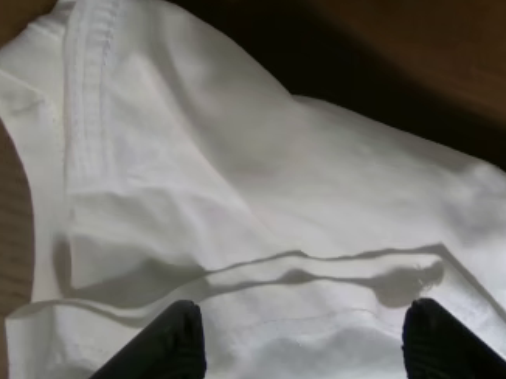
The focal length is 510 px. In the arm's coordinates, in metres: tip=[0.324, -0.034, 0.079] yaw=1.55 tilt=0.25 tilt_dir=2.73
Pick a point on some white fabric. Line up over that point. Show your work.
White fabric: at (230, 198)
Where the gripper would land: (282, 204)
Gap right in the image ~ -0.017 m
Gap up in the image ~ 0.001 m
Image right, in the arm's axes = (cos(yaw), sin(yaw)) = (cos(1.55), sin(1.55)) = (0.021, 1.000)
Image up, in the arm's axes = (-sin(yaw), cos(yaw)) = (-1.000, 0.021)
Move = gap right * image right + gap up * image up = -0.017 * (0.021, 1.000) + 0.001 * (-1.000, 0.021) = (-0.001, -0.017) m
Target = tip + move = (0.324, -0.034) + (-0.001, -0.017) = (0.323, -0.051) m
Distance to move = sqrt((-0.001)**2 + (-0.017)**2) = 0.017 m
Lined up to begin with (within 0.02 m)? 0.017 < 0.02, so yes
